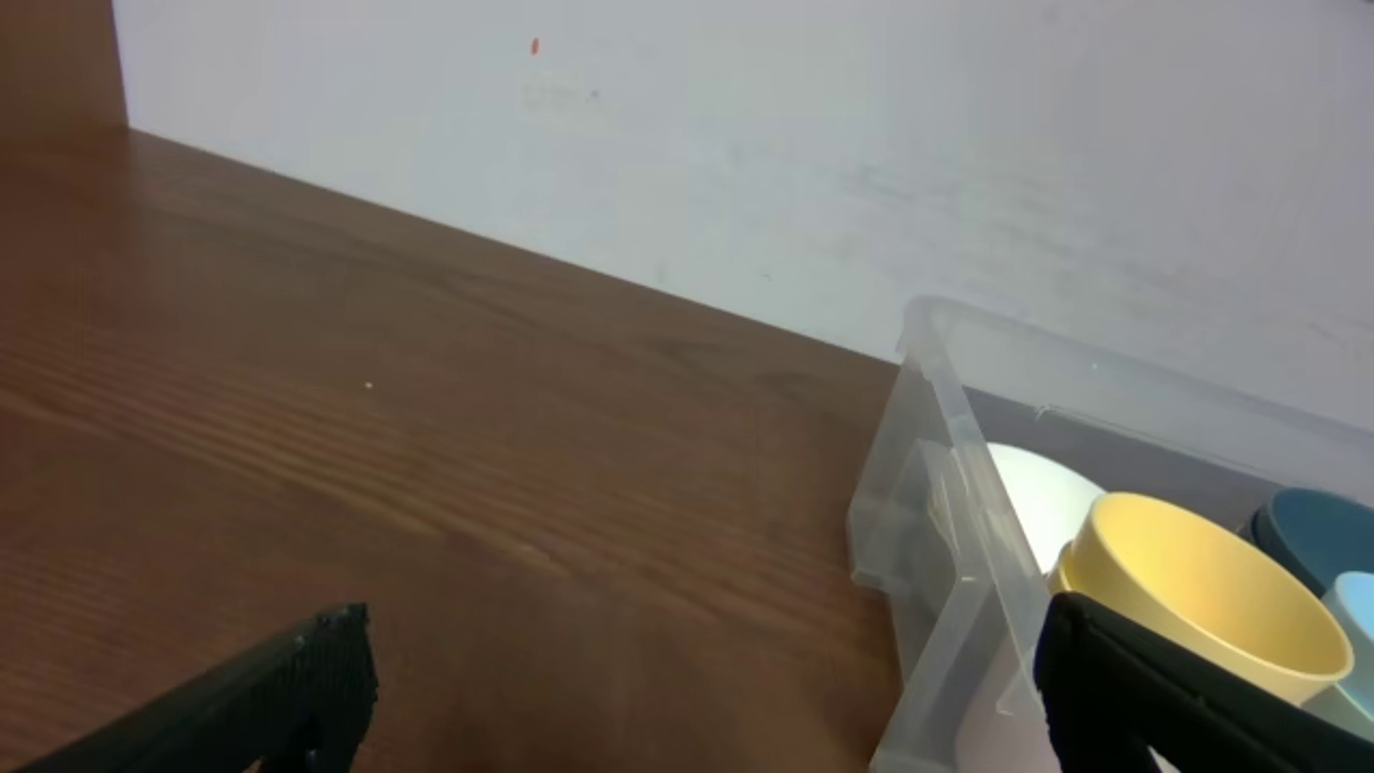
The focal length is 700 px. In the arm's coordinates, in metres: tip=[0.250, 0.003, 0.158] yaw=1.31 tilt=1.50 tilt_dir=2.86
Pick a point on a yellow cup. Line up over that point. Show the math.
Yellow cup: at (1203, 602)
Where the gripper would land: below the image
Offset right in the image ≈ 0.191 m
Offset up in the image ≈ 0.095 m
Image right, in the arm's axes = (cos(yaw), sin(yaw)) = (cos(1.31), sin(1.31)) = (0.258, 0.966)
Image up, in the arm's axes = (-sin(yaw), cos(yaw)) = (-0.966, 0.258)
Move = offset right · image right + offset up · image up = 0.191 · (0.258, 0.966) + 0.095 · (-0.966, 0.258) = (-0.042, 0.209) m
Goal = tip + move = (0.250, 0.003) + (-0.042, 0.209) = (0.208, 0.212) m
Distance to move = √((-0.042)² + 0.209²) = 0.213 m
Lined up before moving (within 0.02 m)? 0.213 ≥ 0.02, so no
